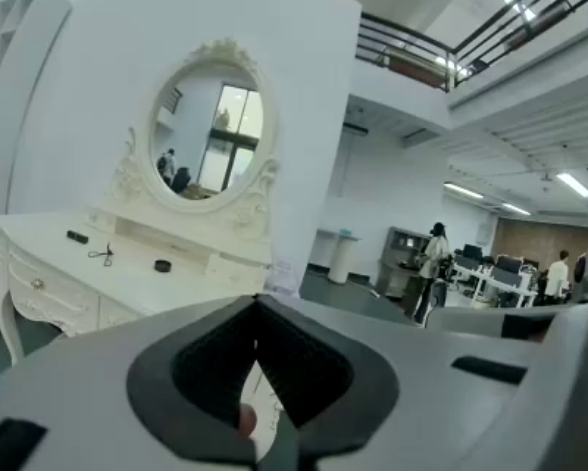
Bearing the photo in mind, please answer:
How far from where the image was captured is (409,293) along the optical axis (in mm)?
3956

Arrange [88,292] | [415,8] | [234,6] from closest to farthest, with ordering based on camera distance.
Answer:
[88,292] → [234,6] → [415,8]

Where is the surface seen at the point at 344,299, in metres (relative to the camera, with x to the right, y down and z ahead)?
(0.687, 0.868, 3.076)

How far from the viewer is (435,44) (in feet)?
6.960

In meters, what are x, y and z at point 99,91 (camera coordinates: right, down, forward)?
(-0.862, -0.608, 0.617)

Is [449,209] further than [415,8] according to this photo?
Yes

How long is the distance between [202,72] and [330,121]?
55.1 cm

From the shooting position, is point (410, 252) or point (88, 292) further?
point (410, 252)

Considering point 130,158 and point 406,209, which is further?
point 406,209

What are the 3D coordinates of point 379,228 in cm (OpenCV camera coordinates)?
(146.2, -8.1, 379.2)

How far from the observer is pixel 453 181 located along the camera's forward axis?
3.953m

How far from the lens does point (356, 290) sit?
352.7 cm

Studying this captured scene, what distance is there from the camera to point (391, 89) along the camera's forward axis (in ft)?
7.103

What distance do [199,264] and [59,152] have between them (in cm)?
90.5

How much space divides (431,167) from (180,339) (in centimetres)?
464.0

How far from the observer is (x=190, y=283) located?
1.864 ft

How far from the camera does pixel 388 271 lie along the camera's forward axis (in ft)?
12.856

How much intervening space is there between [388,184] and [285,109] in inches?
132.84

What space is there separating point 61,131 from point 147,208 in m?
0.662

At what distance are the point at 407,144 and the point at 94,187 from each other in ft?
13.510

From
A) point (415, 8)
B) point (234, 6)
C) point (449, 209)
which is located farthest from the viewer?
point (449, 209)

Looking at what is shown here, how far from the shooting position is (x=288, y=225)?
827mm

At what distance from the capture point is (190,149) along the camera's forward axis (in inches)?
29.10
